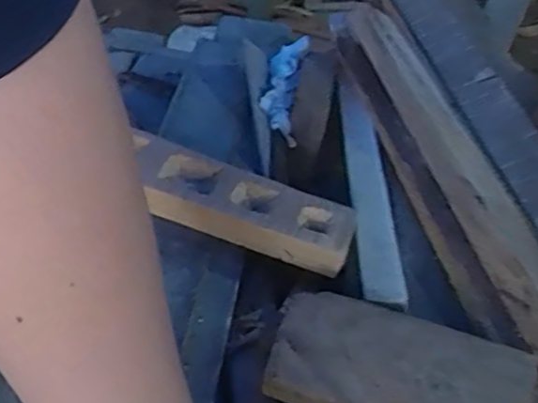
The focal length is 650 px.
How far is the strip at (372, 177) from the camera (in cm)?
52.9
